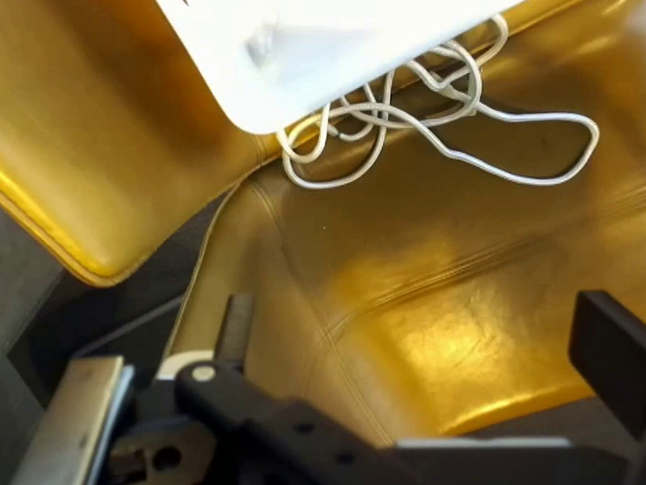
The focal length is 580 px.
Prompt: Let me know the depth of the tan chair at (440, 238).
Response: 60.9 centimetres

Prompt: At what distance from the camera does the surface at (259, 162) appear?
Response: 52.3 centimetres

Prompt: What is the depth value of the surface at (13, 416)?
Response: 145.1 centimetres

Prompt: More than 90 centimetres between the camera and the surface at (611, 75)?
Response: no

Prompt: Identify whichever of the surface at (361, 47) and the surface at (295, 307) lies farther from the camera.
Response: the surface at (295, 307)

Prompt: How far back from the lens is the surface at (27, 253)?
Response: 60.7 centimetres

